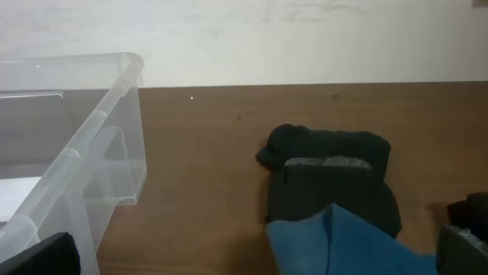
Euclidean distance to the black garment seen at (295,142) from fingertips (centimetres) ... 31.5
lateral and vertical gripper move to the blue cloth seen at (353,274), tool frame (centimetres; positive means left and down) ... -6.4, 9.1
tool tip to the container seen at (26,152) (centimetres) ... 43.7
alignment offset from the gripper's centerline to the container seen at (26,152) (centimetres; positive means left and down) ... 27.6, 14.2
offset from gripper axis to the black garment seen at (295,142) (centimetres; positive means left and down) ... -6.0, 11.5
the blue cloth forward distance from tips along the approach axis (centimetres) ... 7.4
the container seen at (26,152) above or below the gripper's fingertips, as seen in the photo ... above
